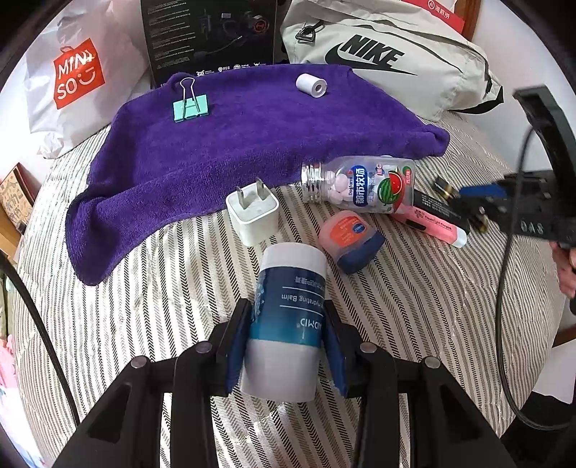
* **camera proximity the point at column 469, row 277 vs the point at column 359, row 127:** point at column 469, row 277
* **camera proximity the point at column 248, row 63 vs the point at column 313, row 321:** point at column 313, row 321
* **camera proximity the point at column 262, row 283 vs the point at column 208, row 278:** point at column 262, row 283
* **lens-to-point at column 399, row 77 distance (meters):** 0.226
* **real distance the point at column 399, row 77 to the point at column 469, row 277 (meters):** 0.301
